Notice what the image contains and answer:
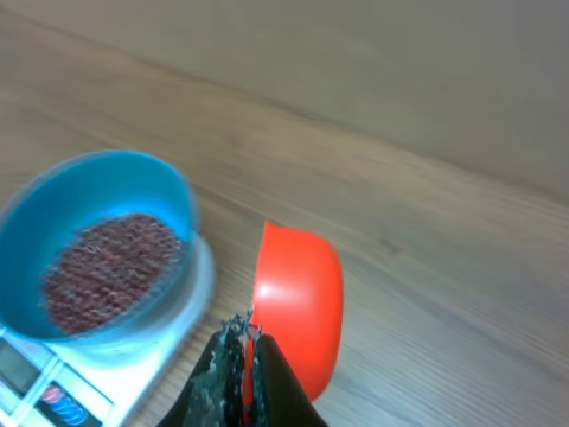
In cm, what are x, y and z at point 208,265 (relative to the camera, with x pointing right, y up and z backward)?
(-7.1, -4.8, -35.3)

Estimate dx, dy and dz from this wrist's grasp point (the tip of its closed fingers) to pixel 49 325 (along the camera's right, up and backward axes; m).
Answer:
(-0.173, -0.052, -0.187)

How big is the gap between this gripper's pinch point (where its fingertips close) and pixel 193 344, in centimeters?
26.2

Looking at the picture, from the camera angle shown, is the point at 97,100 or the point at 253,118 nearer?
the point at 253,118

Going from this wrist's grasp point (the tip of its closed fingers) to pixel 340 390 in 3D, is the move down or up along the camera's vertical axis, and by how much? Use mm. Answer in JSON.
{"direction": "down", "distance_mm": 105}

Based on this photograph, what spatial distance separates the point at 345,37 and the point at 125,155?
242 millimetres

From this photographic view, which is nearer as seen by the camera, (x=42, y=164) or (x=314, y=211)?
(x=314, y=211)

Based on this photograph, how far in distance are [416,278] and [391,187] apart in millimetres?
105

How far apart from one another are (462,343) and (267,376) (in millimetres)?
301

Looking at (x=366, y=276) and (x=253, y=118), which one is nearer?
(x=366, y=276)

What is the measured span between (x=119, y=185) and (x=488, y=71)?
341 millimetres

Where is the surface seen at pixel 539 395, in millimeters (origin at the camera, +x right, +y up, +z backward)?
(187, -134, -297)

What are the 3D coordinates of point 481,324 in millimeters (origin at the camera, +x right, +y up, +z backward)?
(162, -91, -330)

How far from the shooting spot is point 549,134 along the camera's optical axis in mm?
351

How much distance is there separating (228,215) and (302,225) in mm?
81

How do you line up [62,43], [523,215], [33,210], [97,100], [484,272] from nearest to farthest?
[33,210]
[484,272]
[523,215]
[97,100]
[62,43]

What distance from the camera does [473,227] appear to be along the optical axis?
38.3 centimetres

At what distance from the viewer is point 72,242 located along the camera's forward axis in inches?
13.65

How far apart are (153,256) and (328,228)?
17.3cm

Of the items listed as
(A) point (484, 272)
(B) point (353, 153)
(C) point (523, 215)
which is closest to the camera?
(A) point (484, 272)

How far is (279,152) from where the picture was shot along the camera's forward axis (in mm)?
459

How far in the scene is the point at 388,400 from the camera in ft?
0.985

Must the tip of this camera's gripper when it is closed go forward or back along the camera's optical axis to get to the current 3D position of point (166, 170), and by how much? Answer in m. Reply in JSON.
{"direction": "forward", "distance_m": 0.220}

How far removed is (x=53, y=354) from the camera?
31.3cm

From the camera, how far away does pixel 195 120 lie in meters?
0.507

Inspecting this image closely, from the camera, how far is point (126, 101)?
544mm

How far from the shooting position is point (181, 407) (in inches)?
2.31
